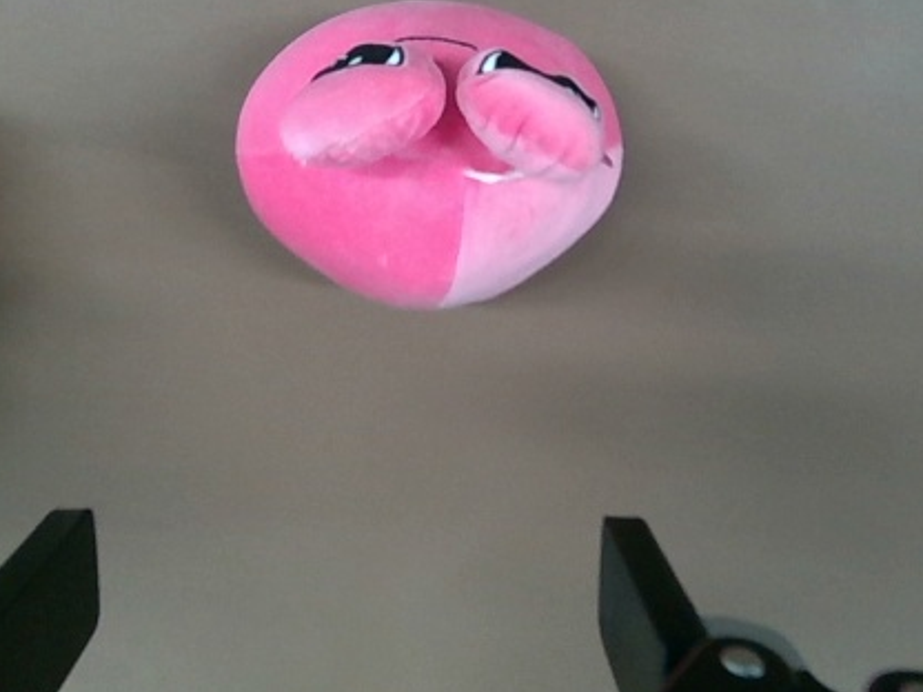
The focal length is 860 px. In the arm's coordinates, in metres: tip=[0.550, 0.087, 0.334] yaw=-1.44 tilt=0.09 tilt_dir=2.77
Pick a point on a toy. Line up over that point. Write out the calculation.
Toy: pixel (420, 205)
Where the gripper would land: (404, 269)
Error right in the picture ~ 0.008 m
Error up in the picture ~ 0.030 m
Picture right, in the arm's axes = (cos(yaw), sin(yaw)) = (cos(-1.44), sin(-1.44)) = (0.130, -0.991)
Picture up, in the arm's axes = (-sin(yaw), cos(yaw)) = (0.991, 0.130)
Move = error right * picture right + error up * picture up = 0.008 * (0.130, -0.991) + 0.030 * (0.991, 0.130) = (0.031, -0.004) m
Goal = tip + move = (0.550, 0.087) + (0.031, -0.004) = (0.581, 0.083) m
Length of the move = sqrt(0.031**2 + (-0.004)**2) = 0.031 m
Already lined up (within 0.02 m)? 0.031 >= 0.02, so no
